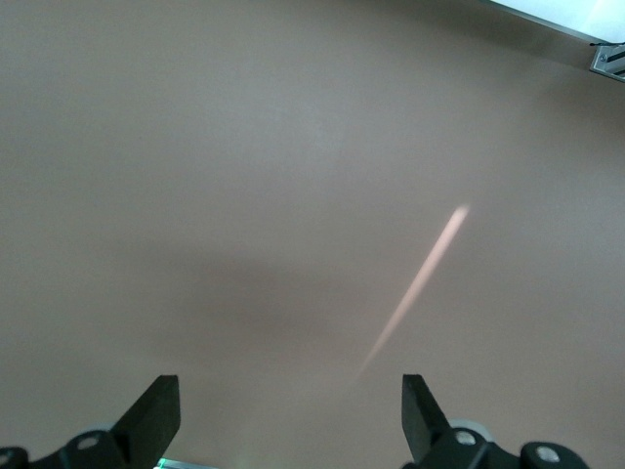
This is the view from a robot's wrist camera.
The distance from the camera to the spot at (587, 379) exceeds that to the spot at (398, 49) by 5.2 in.
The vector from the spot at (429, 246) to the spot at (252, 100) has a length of 15.4 in.
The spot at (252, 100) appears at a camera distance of 24.0 in.
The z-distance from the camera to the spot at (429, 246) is 26.6 in.
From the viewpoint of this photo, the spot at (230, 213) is 25.1 in away.
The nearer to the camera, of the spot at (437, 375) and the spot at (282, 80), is the spot at (282, 80).
